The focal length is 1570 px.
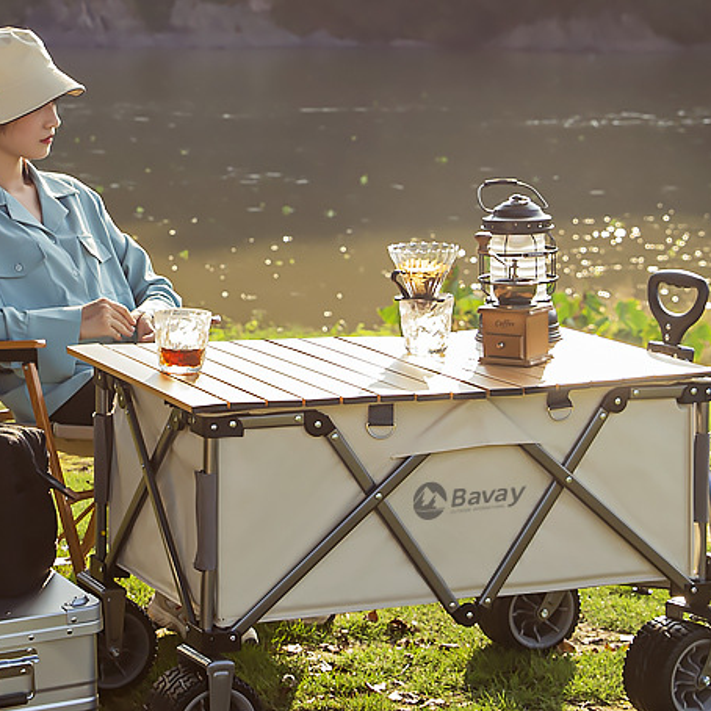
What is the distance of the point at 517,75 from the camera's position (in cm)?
4651

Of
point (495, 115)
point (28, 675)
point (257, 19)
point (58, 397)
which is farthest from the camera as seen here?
point (257, 19)

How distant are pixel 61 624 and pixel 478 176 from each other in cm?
2268

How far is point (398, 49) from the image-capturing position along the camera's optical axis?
57492 mm

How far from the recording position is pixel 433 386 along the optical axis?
302cm

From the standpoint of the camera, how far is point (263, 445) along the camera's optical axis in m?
2.89

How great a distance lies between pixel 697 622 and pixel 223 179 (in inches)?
805

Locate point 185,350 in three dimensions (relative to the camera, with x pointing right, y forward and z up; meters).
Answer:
(-0.34, 3.12, 0.01)

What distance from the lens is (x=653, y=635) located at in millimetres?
3287

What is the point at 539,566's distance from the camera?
3179 mm

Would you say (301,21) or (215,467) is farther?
(301,21)

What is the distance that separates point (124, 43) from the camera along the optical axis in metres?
54.7

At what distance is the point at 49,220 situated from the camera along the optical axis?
3.97m

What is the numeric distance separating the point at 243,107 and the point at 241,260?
19695 mm

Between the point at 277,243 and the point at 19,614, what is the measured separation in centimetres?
1410

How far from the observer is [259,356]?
337 centimetres

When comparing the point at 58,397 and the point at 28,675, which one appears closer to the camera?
the point at 28,675

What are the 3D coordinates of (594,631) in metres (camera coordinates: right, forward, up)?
(0.60, 3.98, -0.70)

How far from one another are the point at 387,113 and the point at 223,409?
3226 cm

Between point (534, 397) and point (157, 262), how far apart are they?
42.0 feet

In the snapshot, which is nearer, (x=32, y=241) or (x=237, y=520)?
(x=237, y=520)

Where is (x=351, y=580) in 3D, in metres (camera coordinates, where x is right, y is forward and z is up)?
(-0.01, 3.01, -0.43)

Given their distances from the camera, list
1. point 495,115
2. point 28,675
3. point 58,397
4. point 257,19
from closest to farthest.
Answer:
point 28,675
point 58,397
point 495,115
point 257,19
